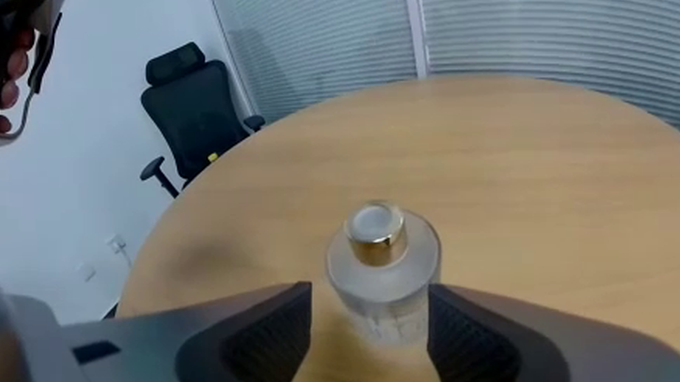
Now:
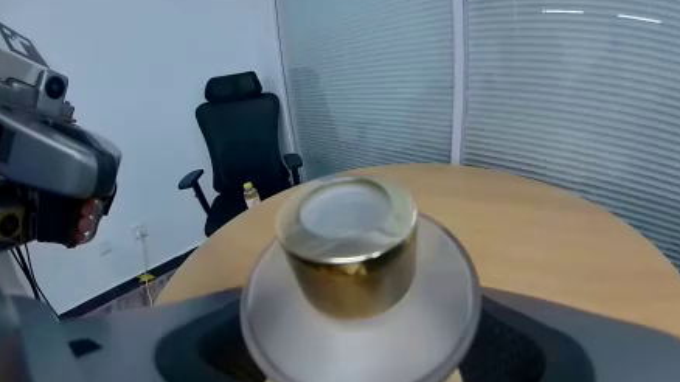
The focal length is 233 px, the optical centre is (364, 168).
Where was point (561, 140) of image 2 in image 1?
[522, 38]
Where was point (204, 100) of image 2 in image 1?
[147, 85]
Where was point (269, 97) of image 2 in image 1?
[214, 64]
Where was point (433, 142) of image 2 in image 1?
[395, 66]
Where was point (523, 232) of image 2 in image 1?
[508, 116]
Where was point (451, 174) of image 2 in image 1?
[419, 90]
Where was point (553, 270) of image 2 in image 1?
[550, 139]
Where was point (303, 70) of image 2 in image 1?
[245, 31]
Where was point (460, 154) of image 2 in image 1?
[424, 73]
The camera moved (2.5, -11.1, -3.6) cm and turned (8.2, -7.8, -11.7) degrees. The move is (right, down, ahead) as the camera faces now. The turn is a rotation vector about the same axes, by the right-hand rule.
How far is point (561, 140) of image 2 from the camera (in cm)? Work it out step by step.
Same point in image 1: (522, 38)
Lens distortion: too large to triangulate
Estimated depth ~ 56.9 cm
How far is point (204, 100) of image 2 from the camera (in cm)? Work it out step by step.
Same point in image 1: (147, 85)
Lens distortion: too large to triangulate
Estimated depth ~ 125.0 cm
